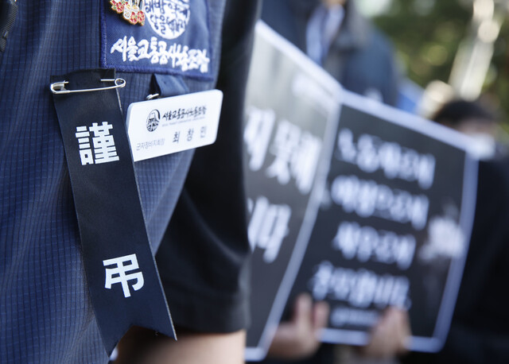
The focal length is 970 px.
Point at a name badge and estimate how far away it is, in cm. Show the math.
Pixel: (173, 123)
Edge pixels: (129, 137), (220, 109)
Size in pixels = sqrt((220 - 129)^2 + (137 - 109)^2) = 95 px
Actual size: about 6.9 cm
Distance = focal length * actual size / size in pixels = 970 * 6.9 / 95 = 70.5 cm
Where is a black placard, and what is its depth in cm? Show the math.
Pixel: (282, 172)
Edge pixels: (263, 356), (292, 48)
Size in pixels = sqrt((292 - 263)^2 + (356 - 48)^2) = 309 px
Actual size: about 35.0 cm
Distance = focal length * actual size / size in pixels = 970 * 35.0 / 309 = 109.9 cm
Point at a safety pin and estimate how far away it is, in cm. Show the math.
Pixel: (64, 91)
Edge pixels: (50, 89), (125, 83)
Size in pixels = sqrt((125 - 50)^2 + (89 - 83)^2) = 75 px
Actual size: about 4.9 cm
Distance = focal length * actual size / size in pixels = 970 * 4.9 / 75 = 63.4 cm
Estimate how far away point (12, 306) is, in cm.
63.3
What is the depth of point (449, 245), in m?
1.430
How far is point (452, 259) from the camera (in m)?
1.453
